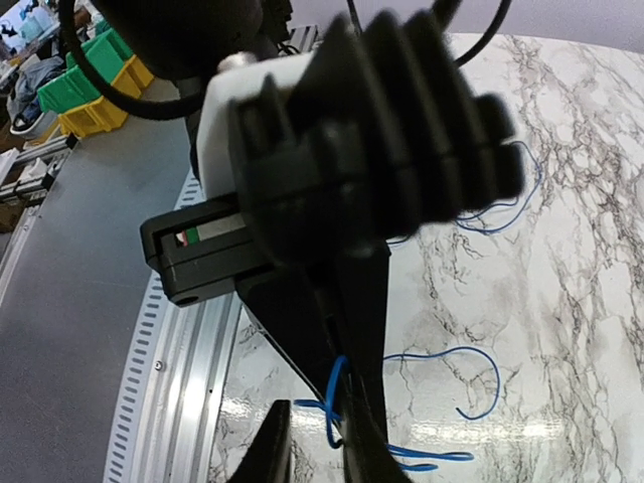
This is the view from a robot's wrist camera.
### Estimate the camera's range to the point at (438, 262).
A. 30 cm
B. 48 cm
A

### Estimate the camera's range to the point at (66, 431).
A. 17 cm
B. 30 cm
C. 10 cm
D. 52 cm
B

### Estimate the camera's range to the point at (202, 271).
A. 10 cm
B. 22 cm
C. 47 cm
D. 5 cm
A

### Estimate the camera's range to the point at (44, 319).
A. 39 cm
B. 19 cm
A

